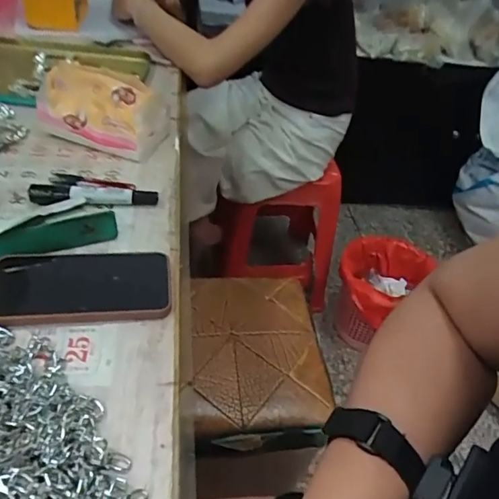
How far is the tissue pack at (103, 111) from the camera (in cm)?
60.4
